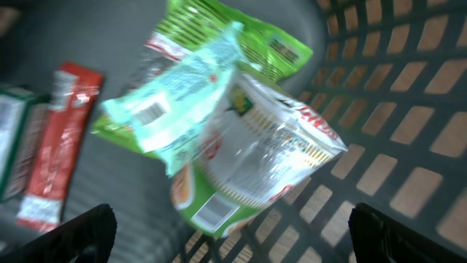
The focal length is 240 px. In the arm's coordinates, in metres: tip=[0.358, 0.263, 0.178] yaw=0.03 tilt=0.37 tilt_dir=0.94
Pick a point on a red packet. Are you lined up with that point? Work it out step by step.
Red packet: at (76, 80)
Going straight down, the gripper lands at: (197, 139)
Offset right in the image ≈ -0.107 m
Offset up in the image ≈ 0.057 m
Image right, in the arm's axes = (cos(yaw), sin(yaw)) = (cos(0.03), sin(0.03)) = (1.000, 0.030)
Image up, in the arm's axes = (-sin(yaw), cos(yaw)) = (-0.030, 1.000)
Move = offset right × image right + offset up × image up = -0.107 × (1.000, 0.030) + 0.057 × (-0.030, 1.000) = (-0.109, 0.054) m
Goal = tip + move = (0.358, 0.263) + (-0.109, 0.054) = (0.249, 0.317) m
Distance to move = √((-0.109)² + 0.054²) = 0.122 m
Lined up (within 0.02 m)? 0.122 ≥ 0.02, so no
